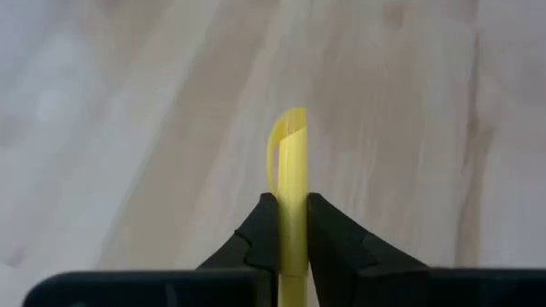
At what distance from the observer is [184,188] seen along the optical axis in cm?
18.7

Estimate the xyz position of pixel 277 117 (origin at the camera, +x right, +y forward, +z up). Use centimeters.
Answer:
(0.3, 20.0, 2.4)

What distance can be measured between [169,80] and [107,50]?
0.07m

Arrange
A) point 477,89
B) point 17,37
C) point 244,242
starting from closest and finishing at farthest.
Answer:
point 244,242 < point 477,89 < point 17,37

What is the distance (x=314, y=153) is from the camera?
0.611 ft

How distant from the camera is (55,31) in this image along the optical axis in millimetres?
265

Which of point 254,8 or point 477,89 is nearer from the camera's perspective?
point 477,89

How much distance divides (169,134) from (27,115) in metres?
0.12

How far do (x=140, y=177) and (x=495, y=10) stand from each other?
0.27 meters

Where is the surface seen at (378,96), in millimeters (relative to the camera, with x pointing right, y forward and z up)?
(69, 198, 37)

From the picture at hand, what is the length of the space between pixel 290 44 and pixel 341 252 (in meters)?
0.19

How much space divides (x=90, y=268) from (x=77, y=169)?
0.228ft

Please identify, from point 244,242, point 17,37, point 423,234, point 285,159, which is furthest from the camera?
point 17,37

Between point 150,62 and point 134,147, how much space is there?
75mm

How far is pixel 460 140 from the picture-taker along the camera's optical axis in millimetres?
179

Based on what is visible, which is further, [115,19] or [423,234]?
[115,19]

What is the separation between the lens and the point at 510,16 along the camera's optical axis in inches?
8.35

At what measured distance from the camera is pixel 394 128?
0.19m

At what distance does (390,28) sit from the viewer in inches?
8.68

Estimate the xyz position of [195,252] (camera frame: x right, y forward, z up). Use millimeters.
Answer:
(-44, 169, -57)

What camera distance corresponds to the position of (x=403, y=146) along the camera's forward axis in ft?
0.59

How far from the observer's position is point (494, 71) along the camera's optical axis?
0.641 feet
